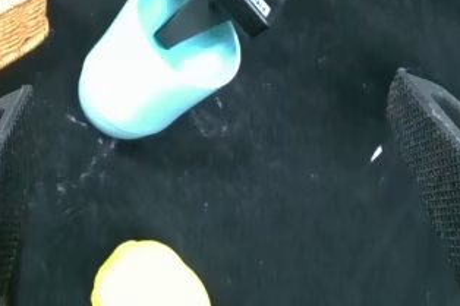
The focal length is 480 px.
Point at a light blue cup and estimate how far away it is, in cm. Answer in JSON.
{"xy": [147, 81], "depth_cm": 27.6}
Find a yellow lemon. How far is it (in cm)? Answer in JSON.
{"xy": [150, 300], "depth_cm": 25.7}
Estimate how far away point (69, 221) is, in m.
0.319
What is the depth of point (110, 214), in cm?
32.9
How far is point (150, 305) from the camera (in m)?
0.256
